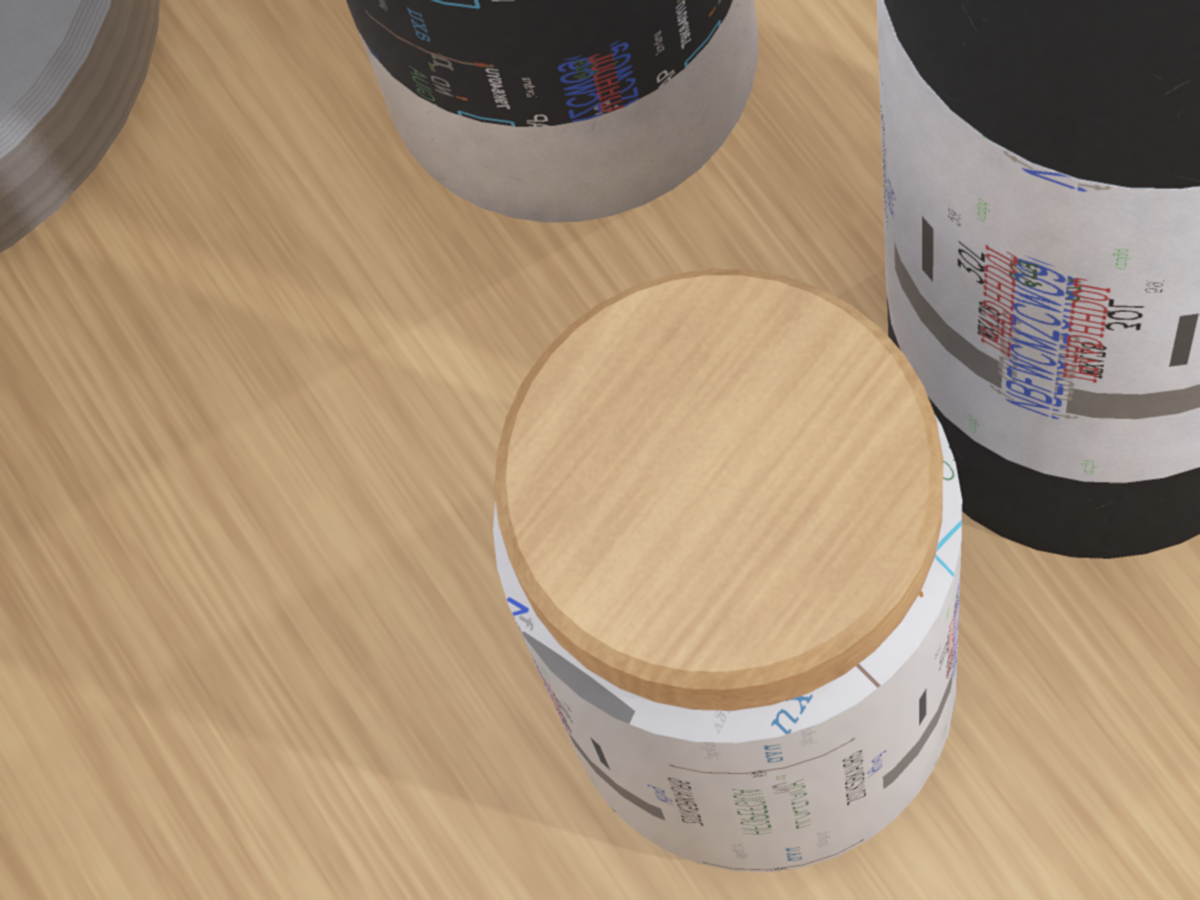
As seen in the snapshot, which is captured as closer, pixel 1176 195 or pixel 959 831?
pixel 1176 195

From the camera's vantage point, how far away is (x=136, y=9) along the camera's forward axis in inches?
21.34

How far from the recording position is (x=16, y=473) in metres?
0.528

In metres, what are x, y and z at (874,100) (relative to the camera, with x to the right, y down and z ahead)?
(0.054, -0.069, 0.537)

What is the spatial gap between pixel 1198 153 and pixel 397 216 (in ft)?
0.730

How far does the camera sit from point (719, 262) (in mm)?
528

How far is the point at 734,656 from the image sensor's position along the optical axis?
381 mm

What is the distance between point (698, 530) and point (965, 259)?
0.058 metres

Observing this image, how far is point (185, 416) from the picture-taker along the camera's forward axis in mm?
528

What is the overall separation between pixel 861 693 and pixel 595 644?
0.136 feet

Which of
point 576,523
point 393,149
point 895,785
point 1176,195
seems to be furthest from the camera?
point 393,149

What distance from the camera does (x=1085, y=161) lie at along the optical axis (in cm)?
35.6

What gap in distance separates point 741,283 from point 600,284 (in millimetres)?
129

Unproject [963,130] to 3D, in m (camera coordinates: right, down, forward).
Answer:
(0.049, -0.043, 0.368)

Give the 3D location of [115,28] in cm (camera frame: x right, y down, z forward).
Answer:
(-9.4, -8.2, 53.2)

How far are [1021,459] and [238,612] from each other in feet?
0.495

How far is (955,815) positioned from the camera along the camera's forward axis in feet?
1.587

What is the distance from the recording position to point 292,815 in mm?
497

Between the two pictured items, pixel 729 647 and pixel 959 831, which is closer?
pixel 729 647

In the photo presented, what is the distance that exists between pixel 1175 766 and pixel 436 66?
18.0cm

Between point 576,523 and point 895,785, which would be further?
point 895,785

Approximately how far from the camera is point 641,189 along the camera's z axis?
0.528 metres

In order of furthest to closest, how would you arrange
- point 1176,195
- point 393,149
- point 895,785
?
point 393,149
point 895,785
point 1176,195
